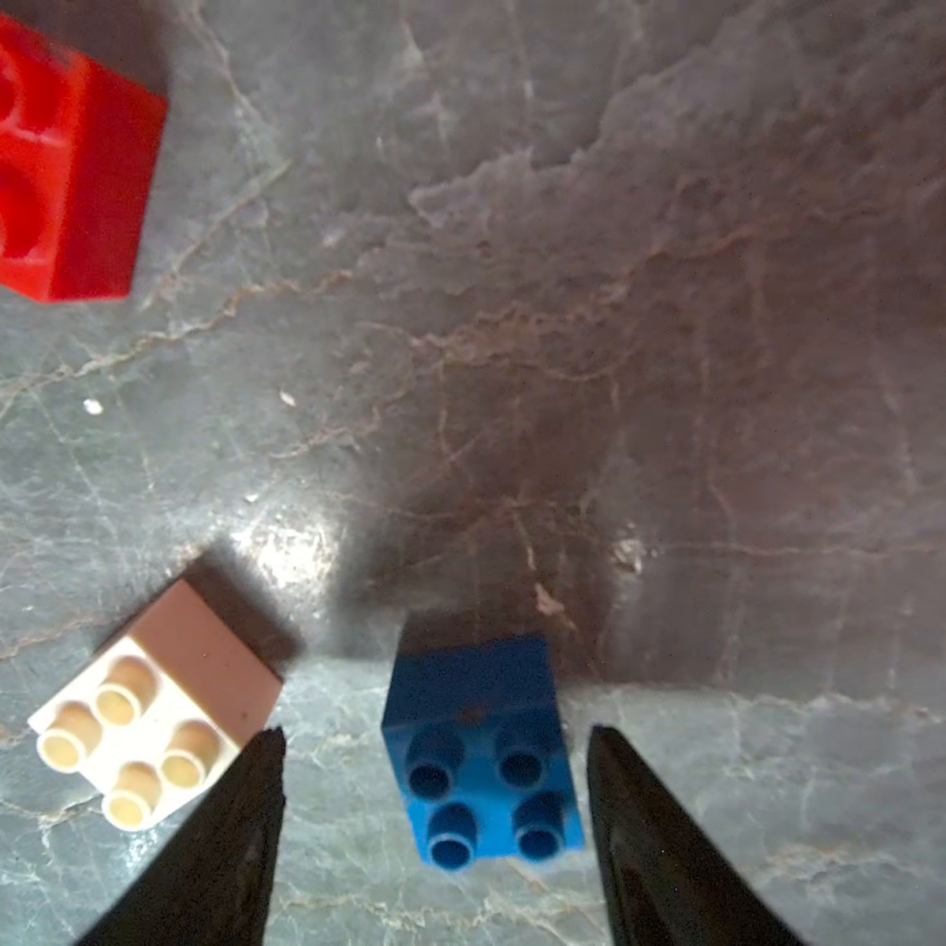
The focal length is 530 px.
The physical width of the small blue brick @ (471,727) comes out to 29 millimeters.
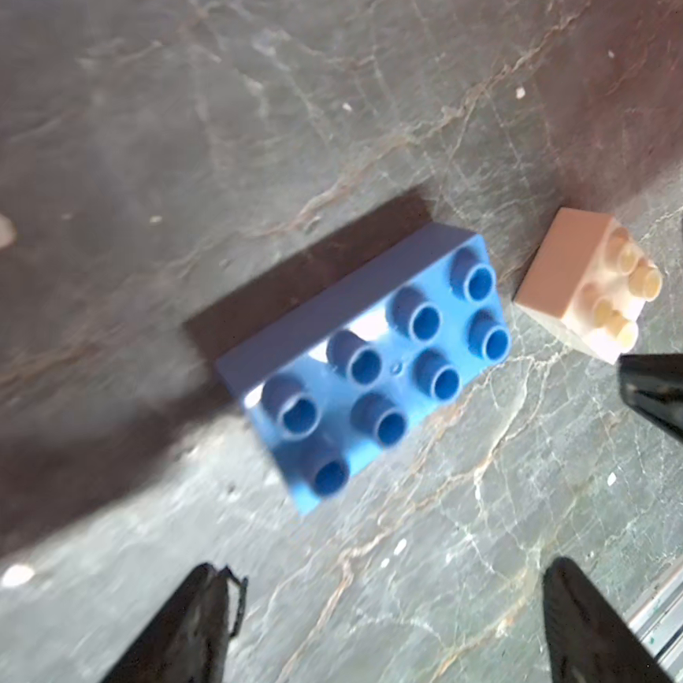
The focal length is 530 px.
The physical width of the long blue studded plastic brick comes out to 35 millimeters.
